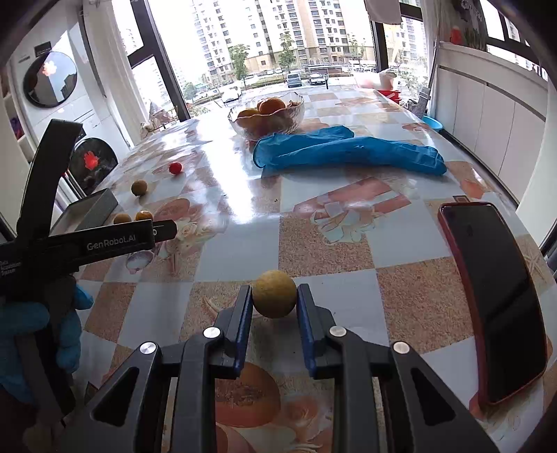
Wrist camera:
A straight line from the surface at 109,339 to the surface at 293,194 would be 8.6 inches long.
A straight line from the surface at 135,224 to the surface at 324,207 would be 5.8 inches long.
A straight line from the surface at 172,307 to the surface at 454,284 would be 8.1 inches long.
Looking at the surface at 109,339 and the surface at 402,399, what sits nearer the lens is the surface at 402,399.
